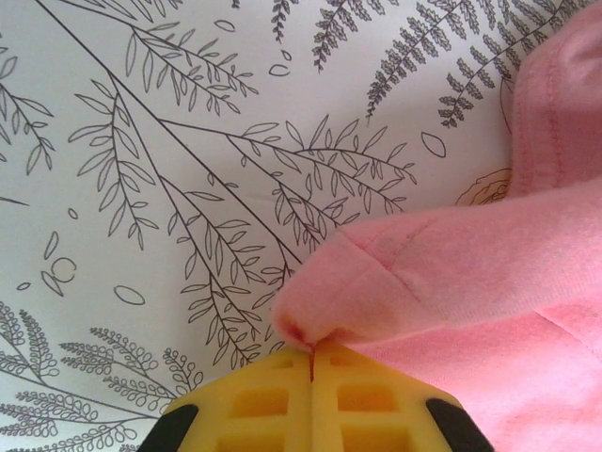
Give the depth of the white cloth at <141, 188> relative to the camera. Give it in millimeters. Number only. 90
What is the depth value of point <307, 104>? Give it in millimeters. Number only. 95
Report the point-to-point distance between point <318, 147> and the white cloth at <141, 188>. Give it in millimeters. Number only. 46
Please report the distance between the lens and point <318, 147>. Give it in millimeters. Number only. 96
What's the range from the camera to point <331, 249>? Give it in millimeters. Number only. 96
Give me the range from the camera to point <54, 129>. Give it in millimeters. Number only. 86
Give me the range from the camera to point <54, 80>. Give it in millimeters. Number only. 86
Point <555, 101> is how far from the camera? Give it in millimeters. Number only. 100
